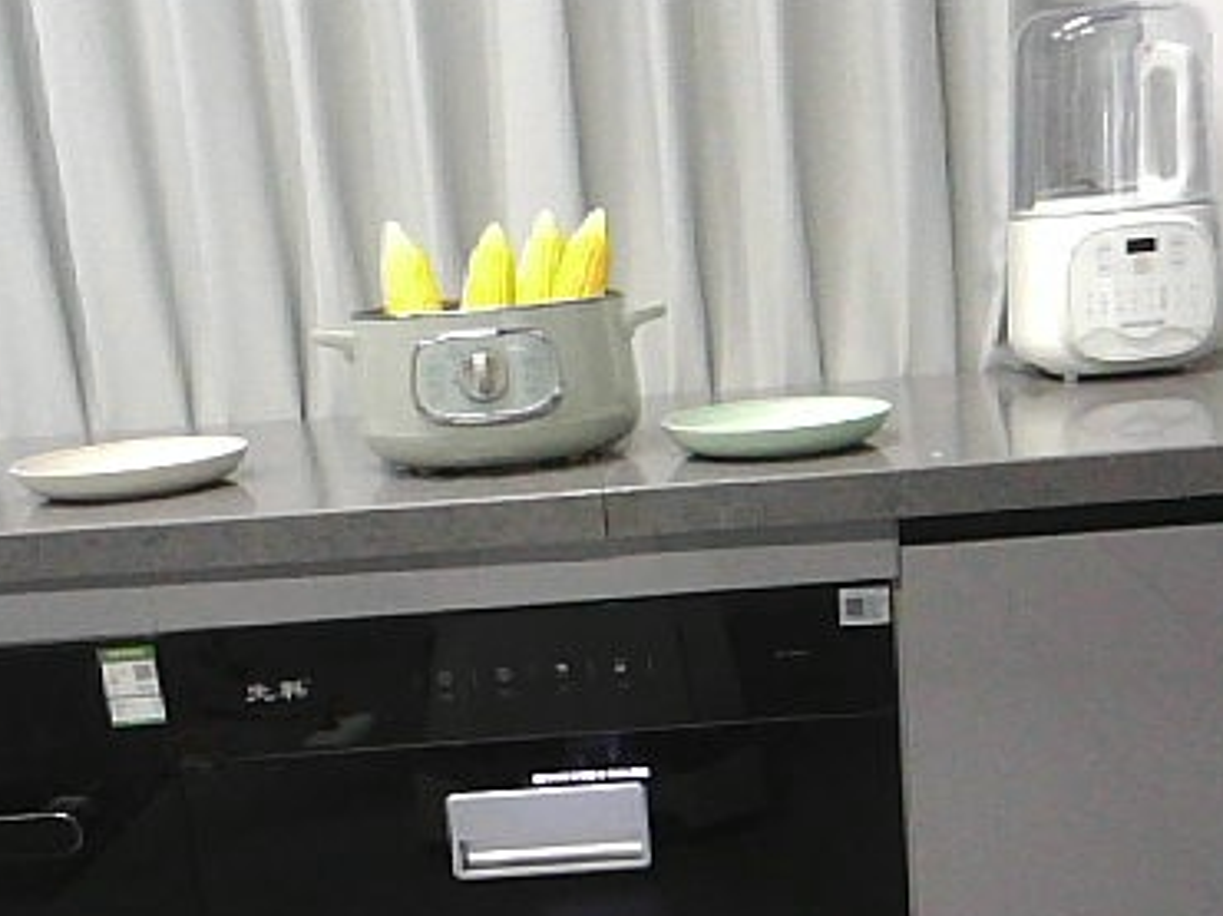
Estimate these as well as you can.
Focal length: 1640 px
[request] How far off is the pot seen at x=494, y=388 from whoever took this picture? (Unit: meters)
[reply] 1.319 m
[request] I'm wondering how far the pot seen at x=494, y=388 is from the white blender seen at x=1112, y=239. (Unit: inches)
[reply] 26.2 in
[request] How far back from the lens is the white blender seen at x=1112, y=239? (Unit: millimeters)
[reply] 1617 mm
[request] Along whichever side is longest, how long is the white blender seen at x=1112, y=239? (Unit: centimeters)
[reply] 36.4 cm
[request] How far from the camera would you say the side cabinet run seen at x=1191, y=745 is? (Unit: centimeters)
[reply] 132.8 cm
